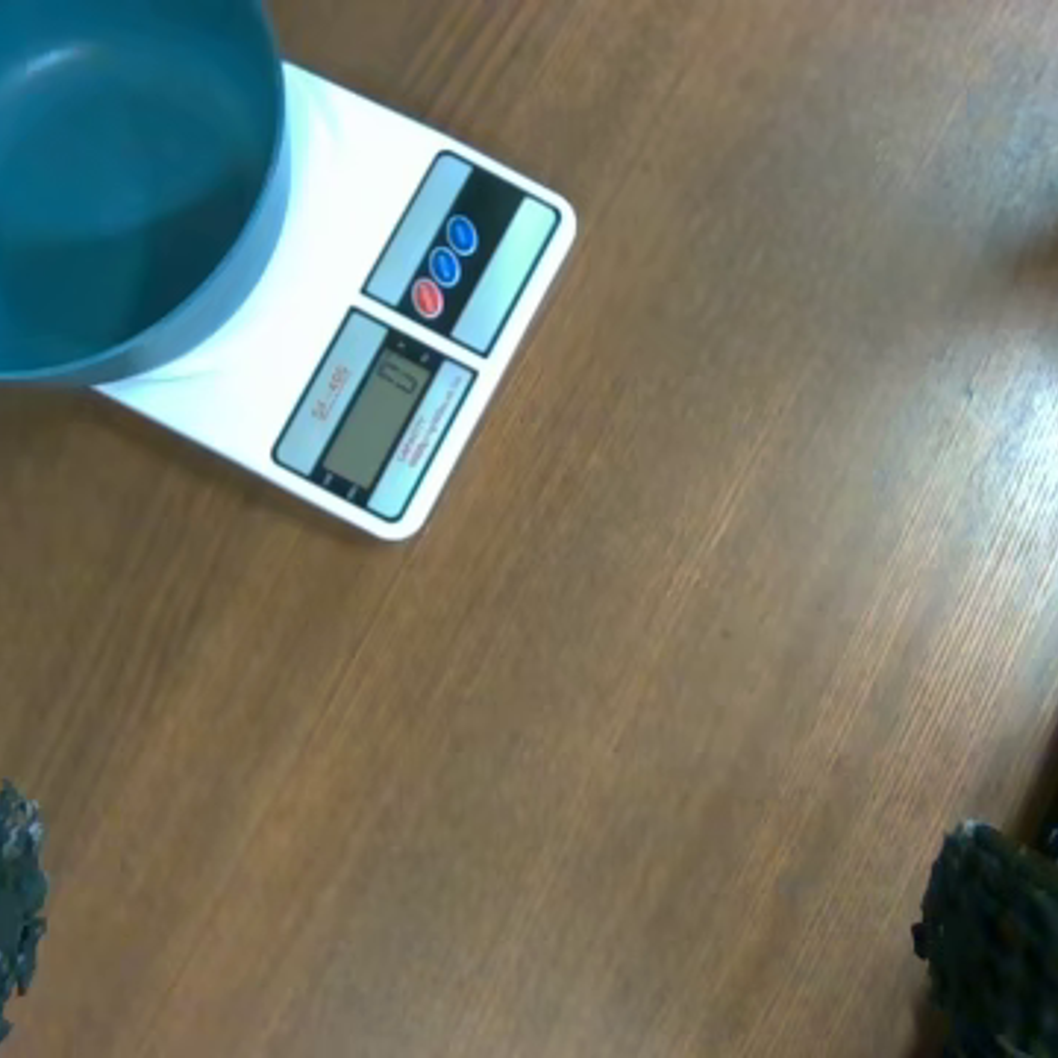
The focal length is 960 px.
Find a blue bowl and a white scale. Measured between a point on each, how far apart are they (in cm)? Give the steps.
Blue bowl: at (30, 189), depth ≈ 36.2 cm
White scale: at (336, 386), depth ≈ 36.6 cm
Offset across the image ≈ 13.9 cm
Depth offset = 36.6 - 36.2 = 0.4 cm
Total distance = √(offset across the image² + depth offset²) = √(13.9² + 0.4²) = 13.9 cm
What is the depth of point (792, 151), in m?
0.395
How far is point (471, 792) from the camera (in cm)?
36.3
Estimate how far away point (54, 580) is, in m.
0.382
